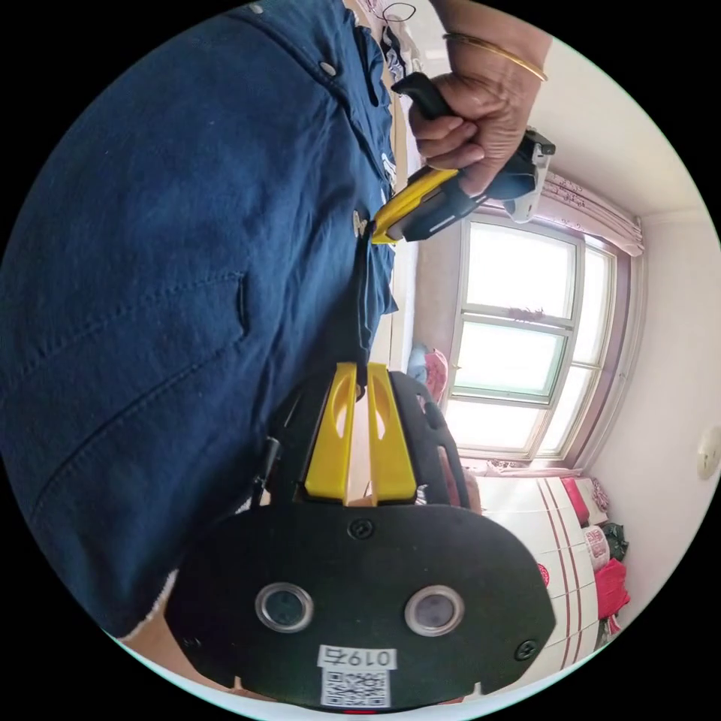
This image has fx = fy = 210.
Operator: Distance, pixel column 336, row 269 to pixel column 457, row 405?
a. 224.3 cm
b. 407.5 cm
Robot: b
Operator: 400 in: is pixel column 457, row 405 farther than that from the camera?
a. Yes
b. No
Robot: b
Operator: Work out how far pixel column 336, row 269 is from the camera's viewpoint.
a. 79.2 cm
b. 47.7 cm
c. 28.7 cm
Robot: c
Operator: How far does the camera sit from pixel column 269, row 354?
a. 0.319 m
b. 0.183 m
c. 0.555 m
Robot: b
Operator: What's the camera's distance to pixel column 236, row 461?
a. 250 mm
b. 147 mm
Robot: b
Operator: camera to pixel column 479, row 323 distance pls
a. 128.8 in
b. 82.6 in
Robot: a
